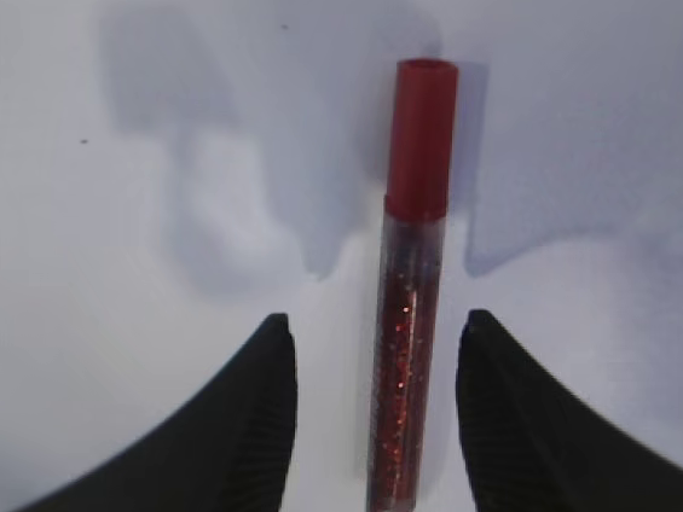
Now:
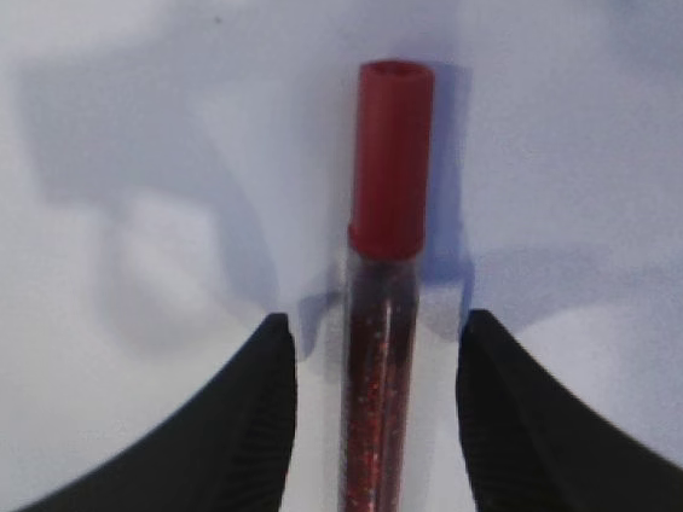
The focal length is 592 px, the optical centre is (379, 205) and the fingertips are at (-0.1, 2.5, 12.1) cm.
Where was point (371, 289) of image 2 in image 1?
[403, 247]
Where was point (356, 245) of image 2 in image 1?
[390, 210]
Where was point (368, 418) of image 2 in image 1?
[397, 364]
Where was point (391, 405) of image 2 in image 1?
[417, 353]
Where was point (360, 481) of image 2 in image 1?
[390, 424]
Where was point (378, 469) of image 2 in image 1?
[406, 412]
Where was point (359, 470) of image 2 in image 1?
[389, 413]
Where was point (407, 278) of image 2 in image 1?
[434, 238]
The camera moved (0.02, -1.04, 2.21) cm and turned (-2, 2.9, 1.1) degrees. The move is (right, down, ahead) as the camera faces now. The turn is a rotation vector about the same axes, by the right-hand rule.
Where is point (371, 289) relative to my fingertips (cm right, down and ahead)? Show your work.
Match in image 1: (403, 247)
Lens distortion: small
With the camera's turn undone = (403, 247) rotated by (2, -2.9, -1.1) degrees = (374, 226)
Parallax in y = 226 − 289 = -63 px
Pixels from centre = 226 − 205 = 21 px
Depth = (focal length × move down − pixels from centre × move ahead) ÷ parallax = (592 × (-1.04) − 21 × 2.21) ÷ (-63) = (-615.68 − 46.41) ÷ (-63) = -662.09 ÷ (-63) = 10.5 cm
Right of the camera = (x − centre x) × depth ÷ focal length = (371 − 379) × 10.5 ÷ 592 = -0.1 cm
Down from the camera = (y − centre y) × depth ÷ focal length = (289 − 205) × 10.5 ÷ 592 = 1.5 cm
Offset = (right, down, depth) − fingertips = (-0.1, 1.5, 10.5) − (-0.1, 2.5, 12.1) = (0.0, -1.0, -1.6) cm
Between the fingers? maybe
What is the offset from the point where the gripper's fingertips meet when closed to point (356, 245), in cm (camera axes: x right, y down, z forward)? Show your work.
Match in image 1: (390, 210)
Lens distortion: small
With the camera's turn undone = (390, 210) rotated by (2, -2.9, -1.1) degrees = (360, 189)
Parallax in y = 189 − 245 = -56 px
Pixels from centre = 189 − 205 = -16 px
Depth = (focal length × move down − pixels from centre × move ahead) ÷ parallax = (592 × (-1.04) − (-16) × 2.21) ÷ (-56) = (-615.68 − (-35.36)) ÷ (-56) = -580.32 ÷ (-56) = 10.4 cm
Right of the camera = (x − centre x) × depth ÷ focal length = (356 − 379) × 10.4 ÷ 592 = -0.4 cm
Down from the camera = (y − centre y) × depth ÷ focal length = (245 − 205) × 10.4 ÷ 592 = 0.7 cm
Offset = (right, down, depth) − fingertips = (-0.4, 0.7, 10.4) − (-0.1, 2.5, 12.1) = (-0.3, -1.8, -1.7) cm
Between the fingers? no
